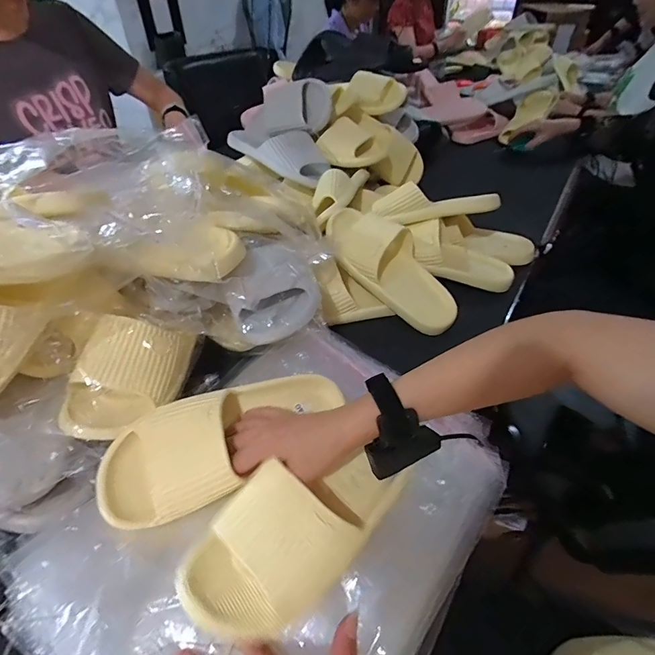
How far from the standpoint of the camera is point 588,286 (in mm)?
1056

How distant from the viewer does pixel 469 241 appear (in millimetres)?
744

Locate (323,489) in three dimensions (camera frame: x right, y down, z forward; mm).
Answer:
(-4, 159, 389)

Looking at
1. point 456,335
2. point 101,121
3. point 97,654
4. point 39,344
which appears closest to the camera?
point 97,654

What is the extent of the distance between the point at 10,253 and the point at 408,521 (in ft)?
1.50

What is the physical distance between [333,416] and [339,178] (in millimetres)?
526

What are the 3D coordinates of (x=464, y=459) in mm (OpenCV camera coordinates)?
(145, 140, 422)

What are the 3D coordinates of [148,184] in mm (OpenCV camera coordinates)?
(-210, -168, 466)

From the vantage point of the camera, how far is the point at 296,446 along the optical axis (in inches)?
14.10

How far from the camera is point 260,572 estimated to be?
12.27 inches

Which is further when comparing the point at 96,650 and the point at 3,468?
the point at 3,468

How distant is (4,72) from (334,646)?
4.138ft

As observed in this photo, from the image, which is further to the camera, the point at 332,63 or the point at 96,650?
the point at 332,63

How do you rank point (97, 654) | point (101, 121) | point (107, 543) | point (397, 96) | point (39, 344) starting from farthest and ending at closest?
point (101, 121) > point (397, 96) > point (39, 344) > point (107, 543) > point (97, 654)

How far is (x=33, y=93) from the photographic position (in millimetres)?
943

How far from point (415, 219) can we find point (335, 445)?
0.46 meters

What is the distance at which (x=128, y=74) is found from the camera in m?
1.10

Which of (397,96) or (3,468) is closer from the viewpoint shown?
(3,468)

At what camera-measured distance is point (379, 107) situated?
955 mm

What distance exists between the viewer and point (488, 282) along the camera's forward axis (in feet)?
2.23

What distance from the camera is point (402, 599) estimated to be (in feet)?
1.17

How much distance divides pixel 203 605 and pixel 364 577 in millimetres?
141

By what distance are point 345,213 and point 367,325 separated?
194 mm
